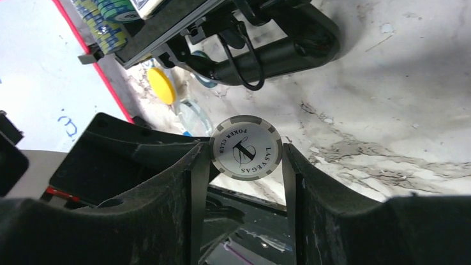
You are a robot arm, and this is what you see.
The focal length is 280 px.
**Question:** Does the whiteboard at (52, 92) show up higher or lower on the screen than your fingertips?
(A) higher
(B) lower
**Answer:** A

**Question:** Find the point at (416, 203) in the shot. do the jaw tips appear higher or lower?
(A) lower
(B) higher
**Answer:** B

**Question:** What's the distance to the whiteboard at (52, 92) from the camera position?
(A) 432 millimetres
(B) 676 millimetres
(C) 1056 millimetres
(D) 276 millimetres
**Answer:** A

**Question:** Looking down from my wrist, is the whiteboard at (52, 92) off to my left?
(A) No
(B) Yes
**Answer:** B

